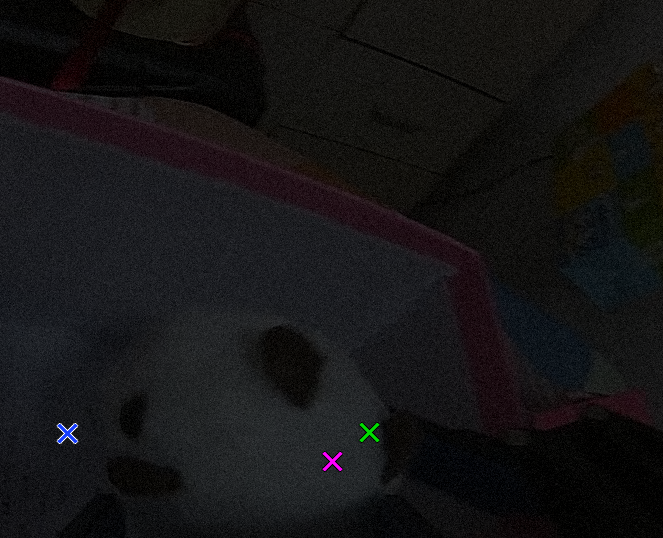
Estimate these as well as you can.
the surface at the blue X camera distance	0.221 m
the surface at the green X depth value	0.145 m
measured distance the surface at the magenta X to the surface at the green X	0.013 m
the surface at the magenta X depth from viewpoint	0.136 m
